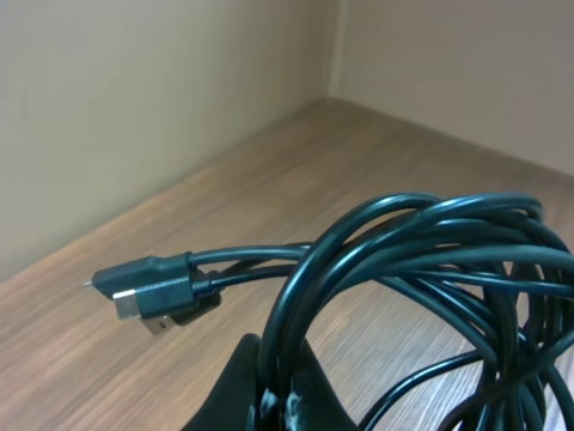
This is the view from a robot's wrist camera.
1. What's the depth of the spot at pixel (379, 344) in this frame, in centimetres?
about 46 cm
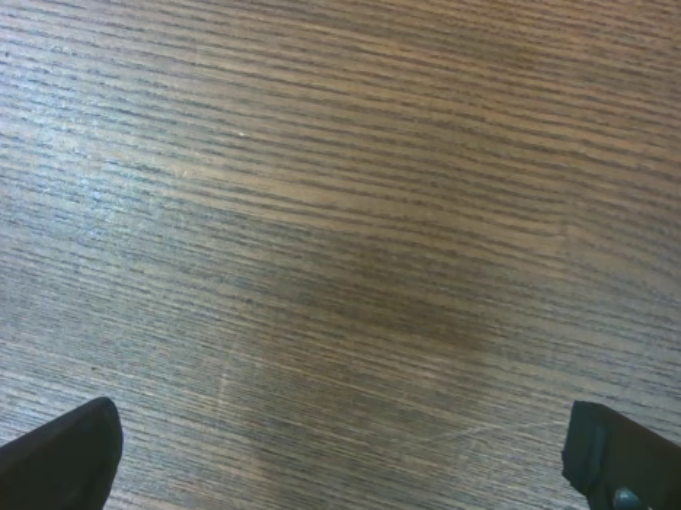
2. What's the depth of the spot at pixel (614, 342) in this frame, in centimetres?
about 12 cm
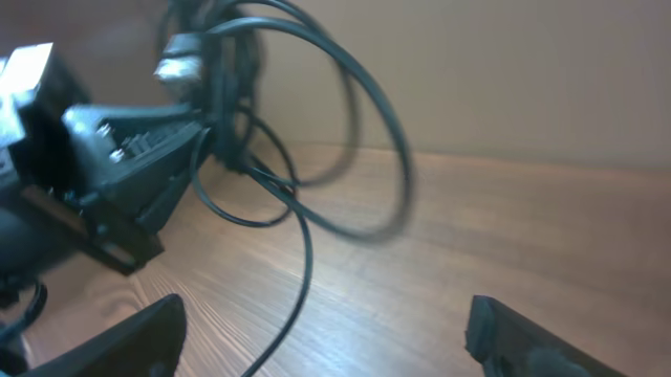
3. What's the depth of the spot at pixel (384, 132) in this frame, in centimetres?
about 79 cm
